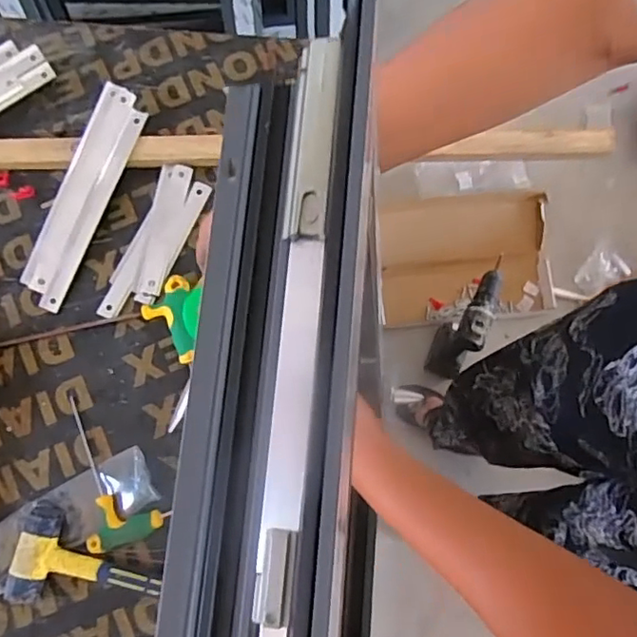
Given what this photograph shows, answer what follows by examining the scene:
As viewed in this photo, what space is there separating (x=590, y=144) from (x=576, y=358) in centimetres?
21.6

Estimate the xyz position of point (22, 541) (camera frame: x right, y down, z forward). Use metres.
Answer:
(-0.255, 0.193, 0.462)

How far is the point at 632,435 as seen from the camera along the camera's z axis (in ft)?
1.52

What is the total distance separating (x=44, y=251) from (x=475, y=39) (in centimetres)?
42.6

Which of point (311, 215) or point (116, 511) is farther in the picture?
point (116, 511)

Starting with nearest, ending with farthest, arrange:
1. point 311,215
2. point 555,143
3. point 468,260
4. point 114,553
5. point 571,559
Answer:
point 311,215, point 571,559, point 114,553, point 555,143, point 468,260

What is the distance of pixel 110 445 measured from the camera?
0.51 meters

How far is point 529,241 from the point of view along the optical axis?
1487mm

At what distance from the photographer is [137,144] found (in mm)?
588

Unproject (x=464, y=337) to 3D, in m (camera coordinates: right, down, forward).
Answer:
(0.296, 0.047, 1.184)

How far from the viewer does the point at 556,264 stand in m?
1.55

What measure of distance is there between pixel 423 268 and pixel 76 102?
1009 millimetres

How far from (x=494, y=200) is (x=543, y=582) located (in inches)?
49.24

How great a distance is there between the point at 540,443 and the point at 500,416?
0.11m

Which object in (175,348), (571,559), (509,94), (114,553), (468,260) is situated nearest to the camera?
(571,559)

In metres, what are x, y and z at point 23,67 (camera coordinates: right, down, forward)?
(-0.304, -0.254, 0.593)

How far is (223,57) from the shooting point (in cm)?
63.8

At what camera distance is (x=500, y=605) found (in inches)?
12.69

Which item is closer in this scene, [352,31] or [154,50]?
[352,31]

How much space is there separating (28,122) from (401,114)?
42.6 centimetres

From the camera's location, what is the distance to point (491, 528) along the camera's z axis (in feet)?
1.16

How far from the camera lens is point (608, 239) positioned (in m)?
1.55

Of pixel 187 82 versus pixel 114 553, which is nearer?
pixel 114 553
